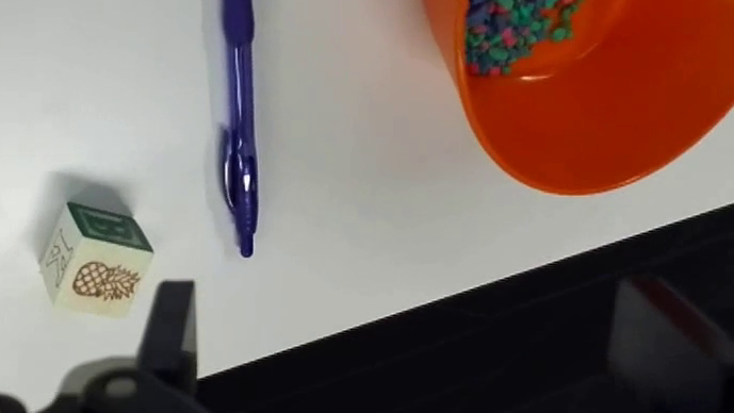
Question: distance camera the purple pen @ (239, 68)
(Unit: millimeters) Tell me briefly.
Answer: 297 mm, roughly.

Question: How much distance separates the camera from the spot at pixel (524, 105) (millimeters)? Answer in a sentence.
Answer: I'd say 366 mm.

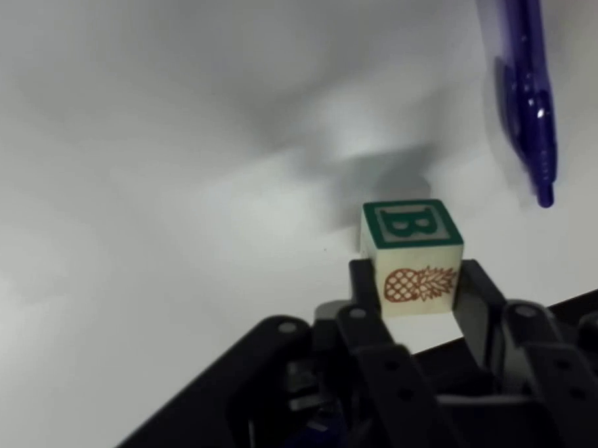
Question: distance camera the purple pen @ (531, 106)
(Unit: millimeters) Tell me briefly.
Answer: 155 mm, roughly.

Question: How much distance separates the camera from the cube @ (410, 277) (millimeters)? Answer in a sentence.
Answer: I'd say 159 mm.

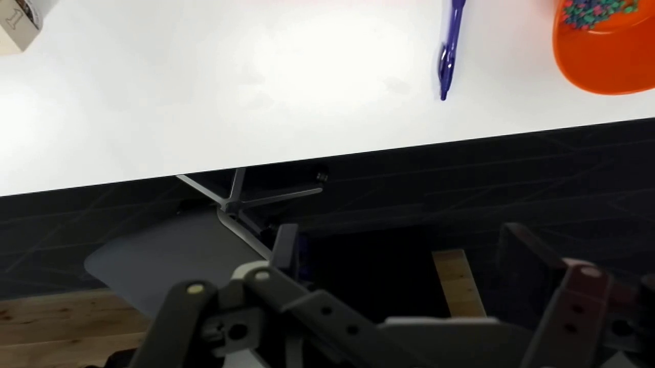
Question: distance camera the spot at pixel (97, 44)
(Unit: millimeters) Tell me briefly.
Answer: 350 mm, roughly.

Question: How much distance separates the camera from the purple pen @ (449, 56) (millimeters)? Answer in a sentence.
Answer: I'd say 366 mm.

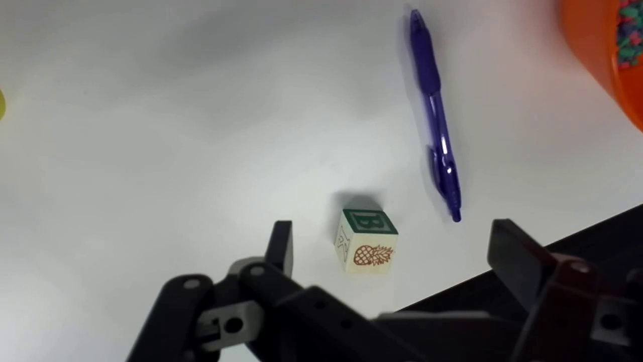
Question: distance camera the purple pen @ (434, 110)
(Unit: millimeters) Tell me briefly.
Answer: 219 mm, roughly.

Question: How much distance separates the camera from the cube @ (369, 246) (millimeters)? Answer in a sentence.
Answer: I'd say 224 mm.

